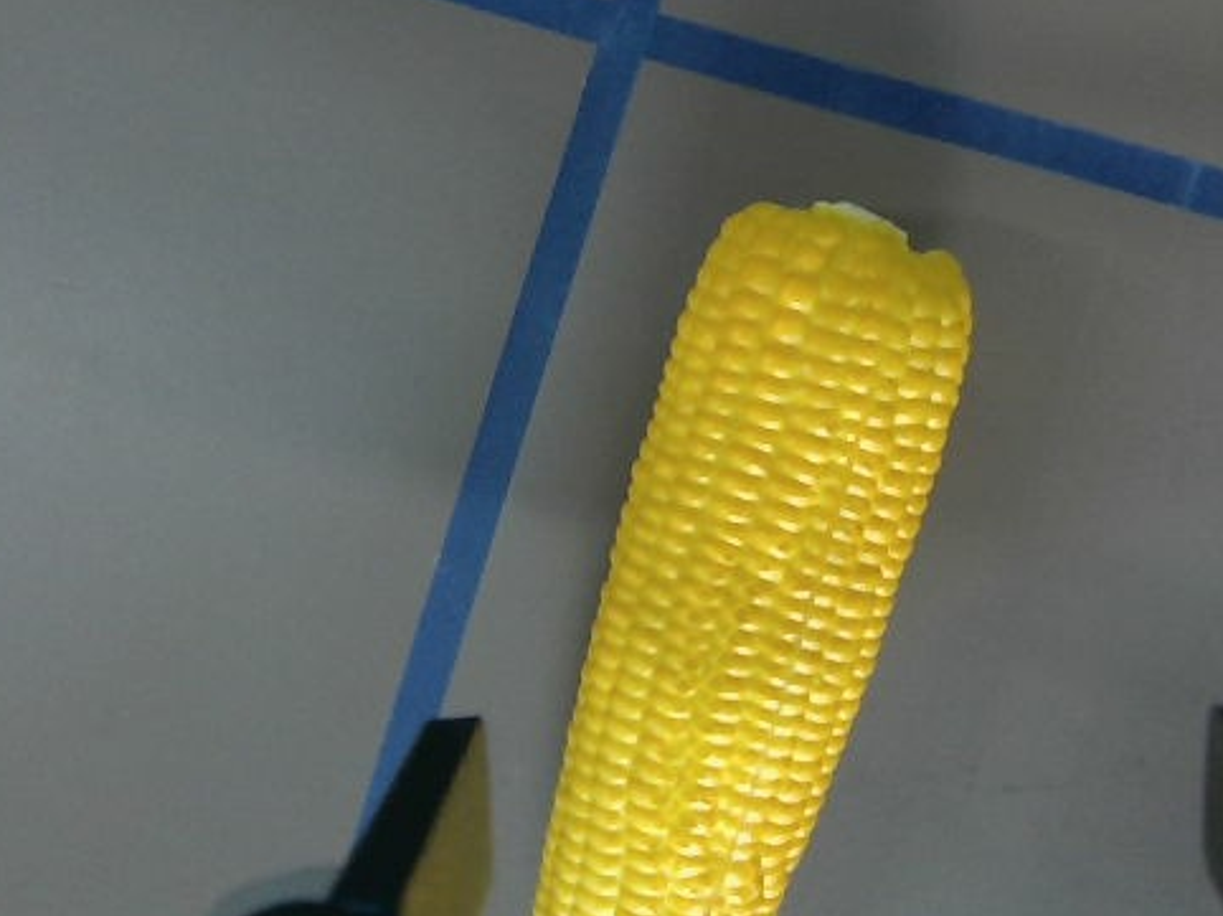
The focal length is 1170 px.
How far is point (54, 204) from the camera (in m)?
0.25
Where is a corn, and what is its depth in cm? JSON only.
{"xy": [815, 371], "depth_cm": 19.1}
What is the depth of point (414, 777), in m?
0.13
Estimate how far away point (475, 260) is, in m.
0.24
